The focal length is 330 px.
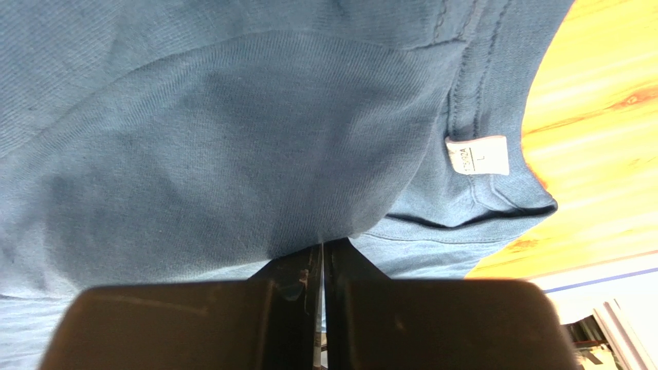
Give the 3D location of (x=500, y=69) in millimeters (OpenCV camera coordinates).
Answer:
(51, -33, 95)

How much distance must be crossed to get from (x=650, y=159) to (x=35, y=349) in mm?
444

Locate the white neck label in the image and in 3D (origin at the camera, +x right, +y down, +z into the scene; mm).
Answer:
(477,154), at (58, -11, 125)

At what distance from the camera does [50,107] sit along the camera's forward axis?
8.5 centimetres

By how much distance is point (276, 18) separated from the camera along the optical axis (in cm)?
7.5

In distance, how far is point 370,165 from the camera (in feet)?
0.357

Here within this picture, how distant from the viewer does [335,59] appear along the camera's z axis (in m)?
0.085

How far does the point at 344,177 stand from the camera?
10.9 centimetres

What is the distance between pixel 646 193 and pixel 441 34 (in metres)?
0.197

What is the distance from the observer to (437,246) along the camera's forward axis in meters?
0.203

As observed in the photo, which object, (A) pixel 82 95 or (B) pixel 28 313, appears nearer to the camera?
(A) pixel 82 95

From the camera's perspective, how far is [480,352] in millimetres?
30

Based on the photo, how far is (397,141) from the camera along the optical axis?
106 mm

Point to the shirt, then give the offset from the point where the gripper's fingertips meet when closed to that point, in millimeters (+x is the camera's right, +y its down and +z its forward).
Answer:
[232,139], offset (-26, -30, -52)

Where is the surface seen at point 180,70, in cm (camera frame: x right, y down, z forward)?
(-3.6, -2.8, 8.2)

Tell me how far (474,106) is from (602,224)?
0.627 ft

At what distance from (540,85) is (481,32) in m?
0.035

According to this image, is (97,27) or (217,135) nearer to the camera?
(97,27)

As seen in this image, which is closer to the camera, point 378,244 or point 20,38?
point 20,38
